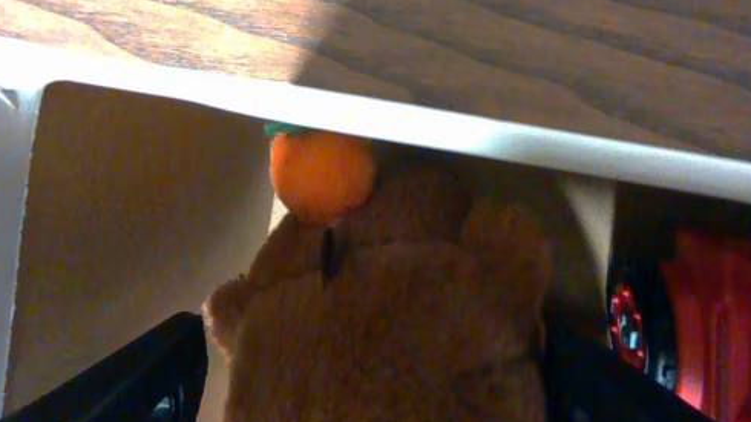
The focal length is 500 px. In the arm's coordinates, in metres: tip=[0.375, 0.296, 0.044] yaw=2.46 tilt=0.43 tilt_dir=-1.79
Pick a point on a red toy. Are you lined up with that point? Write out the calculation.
Red toy: pixel (741, 332)
Going straight down, the gripper lands at: (366, 358)
Gap right in the image: about 0.068 m
Gap up in the image: about 0.006 m
Image right, in the arm's axes = (cos(yaw), sin(yaw)) = (cos(2.46), sin(2.46)) = (-0.777, 0.630)
Image up, in the arm's axes = (-sin(yaw), cos(yaw)) = (-0.630, -0.777)
Move = gap right * image right + gap up * image up = 0.068 * (-0.777, 0.630) + 0.006 * (-0.630, -0.777) = (-0.057, 0.038) m
Target = tip + move = (0.375, 0.296) + (-0.057, 0.038) = (0.318, 0.334) m
Distance to move = sqrt((-0.057)^2 + 0.038^2) = 0.069 m
Lined up (within 0.02 m)? 0.069 >= 0.02, so no
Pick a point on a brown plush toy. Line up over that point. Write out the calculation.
Brown plush toy: pixel (388, 316)
Going straight down, the gripper lands at: (366, 358)
Gap right in the image: about 0.006 m
Gap up in the image: about 0.013 m
Image right, in the arm's axes = (cos(yaw), sin(yaw)) = (cos(2.46), sin(2.46)) = (-0.777, 0.630)
Image up, in the arm's axes = (-sin(yaw), cos(yaw)) = (-0.630, -0.777)
Move = gap right * image right + gap up * image up = 0.006 * (-0.777, 0.630) + 0.013 * (-0.630, -0.777) = (-0.013, -0.006) m
Target = tip + move = (0.375, 0.296) + (-0.013, -0.006) = (0.362, 0.290) m
Distance to move = sqrt((-0.013)^2 + (-0.006)^2) = 0.014 m
Lined up already (within 0.02 m)? 0.014 < 0.02, so yes
